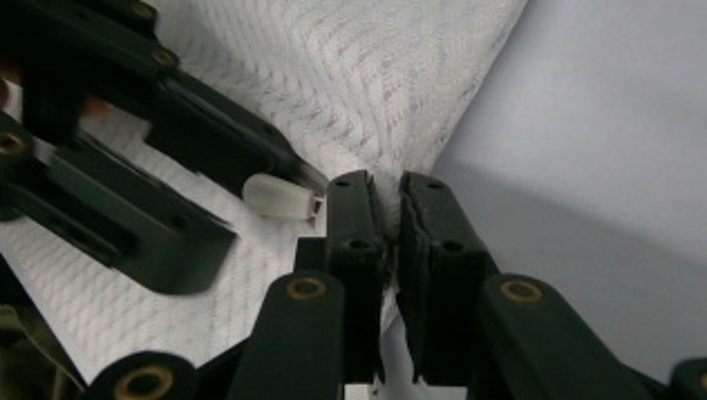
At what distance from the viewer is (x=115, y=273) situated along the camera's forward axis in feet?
0.55

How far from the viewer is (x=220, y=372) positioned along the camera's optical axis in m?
0.06

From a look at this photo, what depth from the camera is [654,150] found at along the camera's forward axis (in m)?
0.09

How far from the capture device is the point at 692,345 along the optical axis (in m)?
0.09

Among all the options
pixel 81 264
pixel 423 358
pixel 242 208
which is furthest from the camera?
pixel 81 264

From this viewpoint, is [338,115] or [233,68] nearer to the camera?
[338,115]

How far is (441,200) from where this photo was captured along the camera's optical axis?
8.5 centimetres

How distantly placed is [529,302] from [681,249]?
0.155 feet

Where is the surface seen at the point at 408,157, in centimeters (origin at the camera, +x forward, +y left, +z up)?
(9.8, -1.1, 0.9)

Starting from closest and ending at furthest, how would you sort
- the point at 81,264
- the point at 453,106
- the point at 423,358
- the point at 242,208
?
the point at 423,358, the point at 453,106, the point at 242,208, the point at 81,264

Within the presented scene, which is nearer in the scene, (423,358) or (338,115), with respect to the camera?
(423,358)

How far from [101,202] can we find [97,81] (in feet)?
0.18

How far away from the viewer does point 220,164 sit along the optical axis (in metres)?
0.13

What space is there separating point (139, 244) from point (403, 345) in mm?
58

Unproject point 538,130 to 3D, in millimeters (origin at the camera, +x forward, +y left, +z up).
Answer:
(105, -39, 15)

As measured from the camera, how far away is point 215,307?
143 mm

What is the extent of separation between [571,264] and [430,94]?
44 mm

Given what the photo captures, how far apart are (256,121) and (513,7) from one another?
0.206 ft

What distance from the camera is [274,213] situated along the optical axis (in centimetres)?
10.9

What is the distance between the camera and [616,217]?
0.314 ft

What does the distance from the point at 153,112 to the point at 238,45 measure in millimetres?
33

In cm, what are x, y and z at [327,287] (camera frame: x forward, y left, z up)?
(6.7, 0.4, -1.2)

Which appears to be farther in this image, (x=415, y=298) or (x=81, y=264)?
(x=81, y=264)
